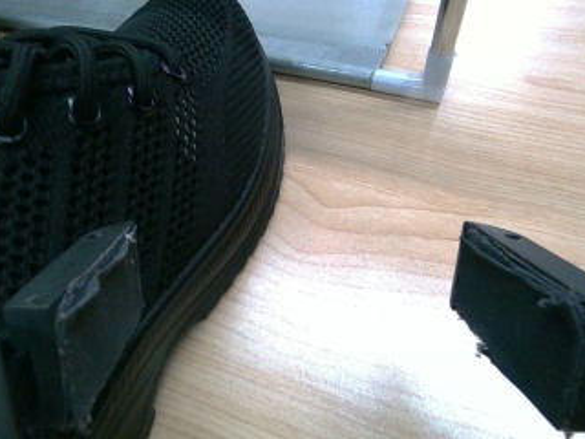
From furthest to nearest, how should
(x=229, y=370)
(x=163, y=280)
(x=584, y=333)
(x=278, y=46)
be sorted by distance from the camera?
1. (x=278, y=46)
2. (x=229, y=370)
3. (x=163, y=280)
4. (x=584, y=333)

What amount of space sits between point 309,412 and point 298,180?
98 mm

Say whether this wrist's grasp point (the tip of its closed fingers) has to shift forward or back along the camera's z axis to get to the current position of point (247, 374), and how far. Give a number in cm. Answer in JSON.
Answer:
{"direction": "forward", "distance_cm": 2.9}

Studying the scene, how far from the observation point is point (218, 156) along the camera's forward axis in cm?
14.5

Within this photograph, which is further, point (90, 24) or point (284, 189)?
point (90, 24)

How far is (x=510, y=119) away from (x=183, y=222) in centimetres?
16.3

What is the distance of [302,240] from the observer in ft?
0.557

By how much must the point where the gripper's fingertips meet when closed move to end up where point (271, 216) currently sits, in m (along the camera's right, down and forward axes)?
(-0.009, -0.008, 0.064)

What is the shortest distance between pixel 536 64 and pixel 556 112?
0.035 m

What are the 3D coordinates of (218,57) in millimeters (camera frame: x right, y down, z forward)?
(-30, -64, 155)

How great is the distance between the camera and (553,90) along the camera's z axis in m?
0.206

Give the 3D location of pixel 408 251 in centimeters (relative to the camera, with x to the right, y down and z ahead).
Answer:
(4.6, 1.3, 16.4)

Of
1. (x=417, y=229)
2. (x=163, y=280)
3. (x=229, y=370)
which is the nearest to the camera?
(x=163, y=280)

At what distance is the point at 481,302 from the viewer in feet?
0.294

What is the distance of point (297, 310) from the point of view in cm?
15.4

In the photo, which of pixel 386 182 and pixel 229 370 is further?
pixel 386 182

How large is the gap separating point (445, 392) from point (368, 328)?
32 mm

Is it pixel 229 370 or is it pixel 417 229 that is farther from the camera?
pixel 417 229

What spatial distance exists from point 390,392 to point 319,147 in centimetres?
11.3

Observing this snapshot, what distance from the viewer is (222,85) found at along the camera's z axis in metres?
0.153

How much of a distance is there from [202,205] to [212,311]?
45 mm

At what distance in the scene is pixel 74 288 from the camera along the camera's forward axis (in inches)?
2.40

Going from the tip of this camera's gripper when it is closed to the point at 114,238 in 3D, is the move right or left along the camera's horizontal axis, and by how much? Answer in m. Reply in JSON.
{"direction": "left", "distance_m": 0.035}

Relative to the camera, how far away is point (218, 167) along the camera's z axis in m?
0.144

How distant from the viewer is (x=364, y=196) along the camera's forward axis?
0.180 m

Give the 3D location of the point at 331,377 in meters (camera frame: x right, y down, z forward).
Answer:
(0.013, 0.055, 0.140)

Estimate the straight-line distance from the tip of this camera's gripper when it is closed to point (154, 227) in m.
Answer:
0.044
